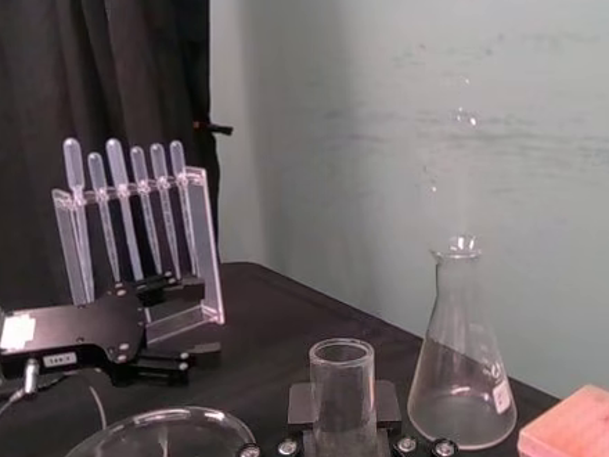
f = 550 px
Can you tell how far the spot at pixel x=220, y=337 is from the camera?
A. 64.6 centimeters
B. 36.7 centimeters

A

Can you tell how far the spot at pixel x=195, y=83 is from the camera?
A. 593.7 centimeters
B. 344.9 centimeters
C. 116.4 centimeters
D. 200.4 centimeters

C

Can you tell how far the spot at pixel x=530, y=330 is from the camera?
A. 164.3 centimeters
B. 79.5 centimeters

B

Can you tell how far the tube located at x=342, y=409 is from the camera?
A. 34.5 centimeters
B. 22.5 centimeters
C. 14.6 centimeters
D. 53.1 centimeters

C

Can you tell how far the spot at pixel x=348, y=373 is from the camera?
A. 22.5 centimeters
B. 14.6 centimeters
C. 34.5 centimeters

B

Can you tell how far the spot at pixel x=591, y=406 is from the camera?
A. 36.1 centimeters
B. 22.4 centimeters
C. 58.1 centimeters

A

